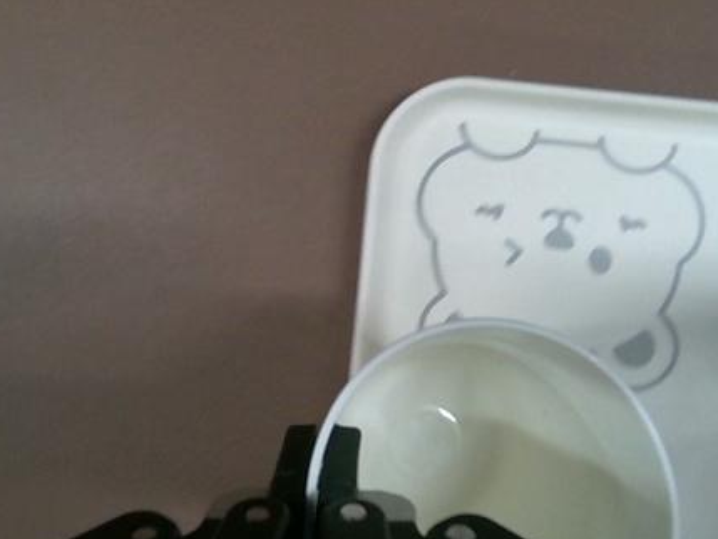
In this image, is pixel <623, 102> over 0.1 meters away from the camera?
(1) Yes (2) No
(1)
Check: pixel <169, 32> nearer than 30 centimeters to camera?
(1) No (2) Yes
(2)
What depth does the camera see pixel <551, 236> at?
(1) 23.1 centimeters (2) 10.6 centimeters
(1)
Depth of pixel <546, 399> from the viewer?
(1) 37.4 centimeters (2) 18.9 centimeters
(2)
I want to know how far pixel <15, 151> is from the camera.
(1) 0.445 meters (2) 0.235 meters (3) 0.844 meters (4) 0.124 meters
(2)
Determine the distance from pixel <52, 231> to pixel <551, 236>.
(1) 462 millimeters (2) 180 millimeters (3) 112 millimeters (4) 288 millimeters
(2)
